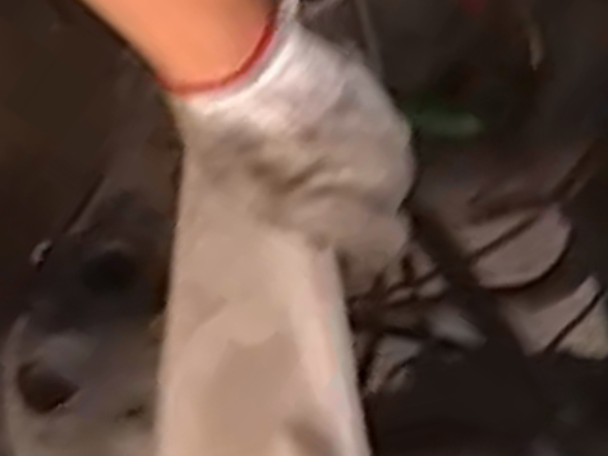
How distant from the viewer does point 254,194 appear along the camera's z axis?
0.54 metres

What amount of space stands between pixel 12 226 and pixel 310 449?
81.7 centimetres

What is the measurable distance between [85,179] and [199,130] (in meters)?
0.75

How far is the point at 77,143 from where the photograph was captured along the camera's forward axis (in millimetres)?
1289

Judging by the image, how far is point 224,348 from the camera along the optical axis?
540mm

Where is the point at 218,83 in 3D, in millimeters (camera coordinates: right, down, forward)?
(-33, -56, 529)

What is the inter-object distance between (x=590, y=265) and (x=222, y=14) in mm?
595

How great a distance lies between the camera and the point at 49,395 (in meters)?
0.72

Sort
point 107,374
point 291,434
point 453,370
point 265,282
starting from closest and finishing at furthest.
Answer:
point 291,434, point 265,282, point 107,374, point 453,370

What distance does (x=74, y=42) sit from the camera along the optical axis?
1.29 metres

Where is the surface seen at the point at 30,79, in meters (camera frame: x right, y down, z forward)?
(-0.260, -0.142, 1.286)

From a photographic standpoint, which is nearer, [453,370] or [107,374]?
[107,374]

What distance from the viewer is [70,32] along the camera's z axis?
1.29m

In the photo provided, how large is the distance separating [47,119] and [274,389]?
0.82 metres

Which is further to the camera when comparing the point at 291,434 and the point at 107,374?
the point at 107,374

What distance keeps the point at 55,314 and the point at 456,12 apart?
350 millimetres

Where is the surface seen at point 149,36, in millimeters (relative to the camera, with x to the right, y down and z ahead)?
(-58, -72, 509)

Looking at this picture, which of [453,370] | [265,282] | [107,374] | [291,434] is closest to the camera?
[291,434]

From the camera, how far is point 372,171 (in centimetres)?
55.1

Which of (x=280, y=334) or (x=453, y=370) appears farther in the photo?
(x=453, y=370)

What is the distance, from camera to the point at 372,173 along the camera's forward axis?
21.70 inches

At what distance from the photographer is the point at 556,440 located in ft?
1.59

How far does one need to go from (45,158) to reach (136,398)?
61.3 centimetres
